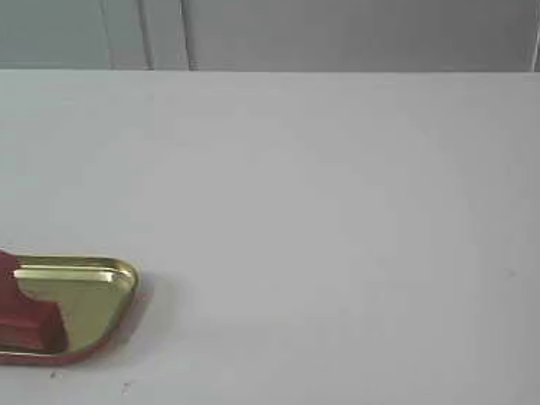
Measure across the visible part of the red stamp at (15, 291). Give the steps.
True size ≈ 5.1 cm
Edge pixels: (15, 257), (15, 350)
Size in the image = 350 - 257 = 93 px
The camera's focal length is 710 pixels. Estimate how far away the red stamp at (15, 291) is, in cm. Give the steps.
Distance = focal length × true size / size in the image = 710 × 5.1 / 93 = 38.9 cm
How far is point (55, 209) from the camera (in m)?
0.50
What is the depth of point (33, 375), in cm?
36.8
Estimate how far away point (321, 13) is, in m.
0.83
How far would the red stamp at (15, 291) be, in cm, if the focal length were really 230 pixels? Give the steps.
Distance = focal length × true size / size in the image = 230 × 5.1 / 93 = 12.6 cm
